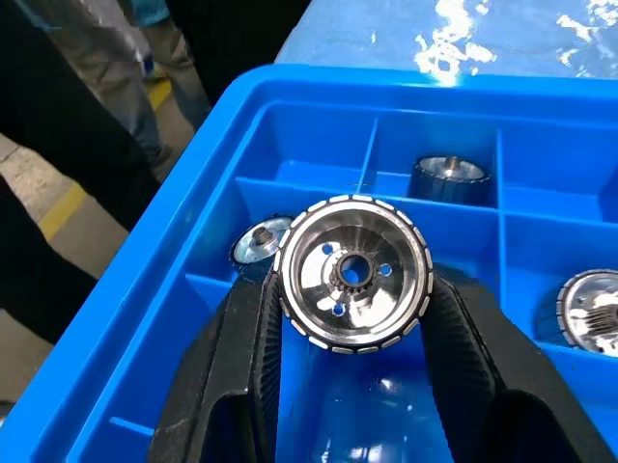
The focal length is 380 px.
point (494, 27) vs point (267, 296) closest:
Point (267, 296)
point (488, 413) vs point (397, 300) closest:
Point (488, 413)
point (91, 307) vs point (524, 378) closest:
Point (524, 378)
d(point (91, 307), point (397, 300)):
87 millimetres
